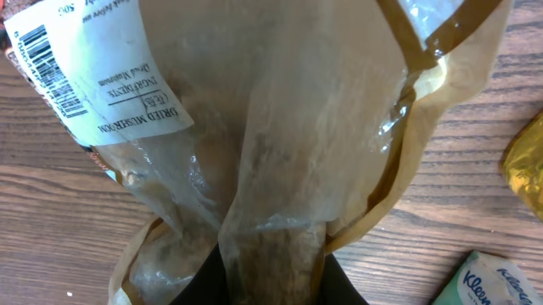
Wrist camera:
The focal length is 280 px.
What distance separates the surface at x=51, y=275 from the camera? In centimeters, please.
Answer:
Depth: 19.6 cm.
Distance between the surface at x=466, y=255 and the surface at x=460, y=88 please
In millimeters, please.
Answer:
~102 mm
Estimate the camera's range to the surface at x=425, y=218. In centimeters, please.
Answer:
Looks like 14.9 cm.
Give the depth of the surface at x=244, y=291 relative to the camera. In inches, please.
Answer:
Roughly 2.7 in.
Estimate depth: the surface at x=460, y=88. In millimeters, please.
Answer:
Maybe 115 mm.
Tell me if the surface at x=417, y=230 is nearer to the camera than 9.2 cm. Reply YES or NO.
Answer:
NO
